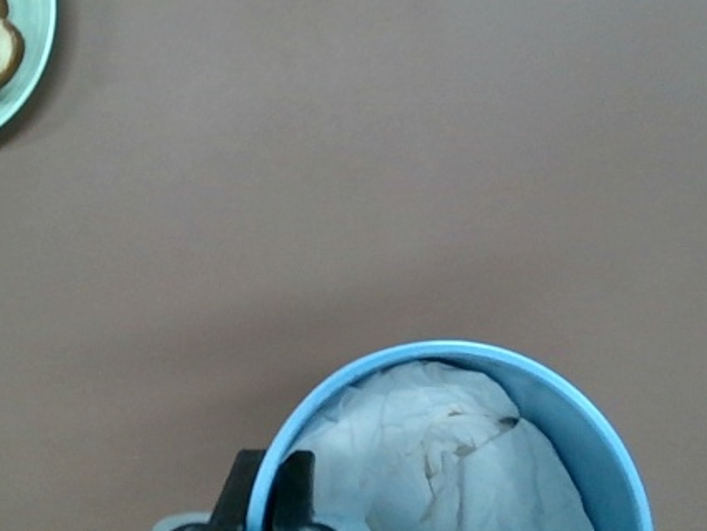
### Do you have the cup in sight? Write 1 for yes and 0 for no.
1

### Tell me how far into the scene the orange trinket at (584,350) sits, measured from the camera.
I can't see the orange trinket here.

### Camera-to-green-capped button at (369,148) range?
I can't see the green-capped button here.

